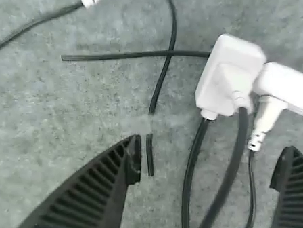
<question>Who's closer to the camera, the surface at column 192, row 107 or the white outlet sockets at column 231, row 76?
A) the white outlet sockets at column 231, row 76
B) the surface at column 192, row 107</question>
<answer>A) the white outlet sockets at column 231, row 76</answer>
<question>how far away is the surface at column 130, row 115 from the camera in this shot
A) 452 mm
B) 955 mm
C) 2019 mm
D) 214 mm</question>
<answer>D) 214 mm</answer>
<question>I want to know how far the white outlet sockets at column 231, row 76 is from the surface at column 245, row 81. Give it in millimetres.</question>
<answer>8 mm</answer>
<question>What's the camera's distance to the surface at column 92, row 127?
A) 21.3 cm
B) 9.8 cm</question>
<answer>A) 21.3 cm</answer>
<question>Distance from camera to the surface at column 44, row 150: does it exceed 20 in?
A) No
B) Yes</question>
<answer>A) No</answer>
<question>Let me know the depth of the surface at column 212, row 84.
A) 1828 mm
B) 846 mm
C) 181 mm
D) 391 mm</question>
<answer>C) 181 mm</answer>
